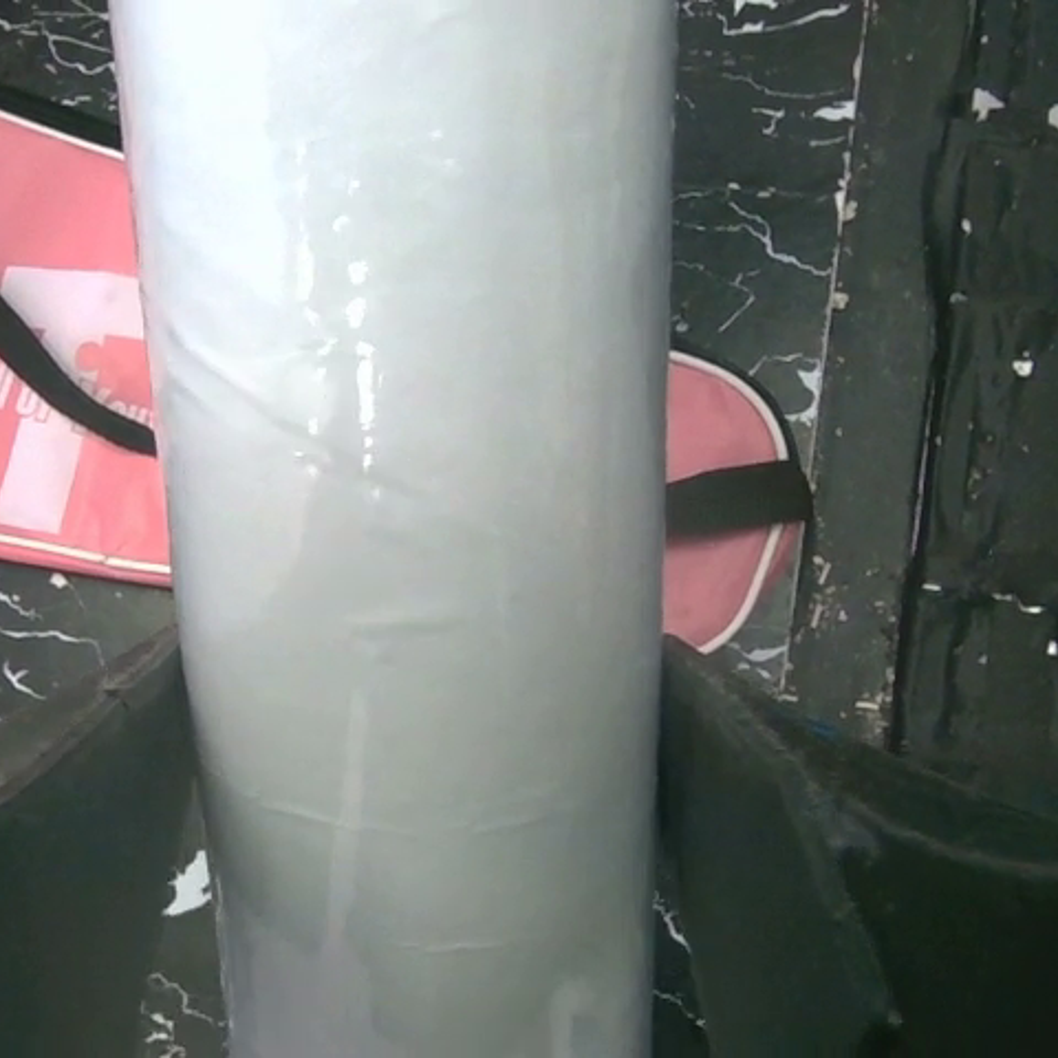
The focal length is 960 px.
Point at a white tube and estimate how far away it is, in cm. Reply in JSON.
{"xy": [400, 153], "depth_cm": 8.3}
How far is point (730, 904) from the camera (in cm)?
10.7
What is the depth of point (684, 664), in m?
0.128
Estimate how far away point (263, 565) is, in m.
0.095
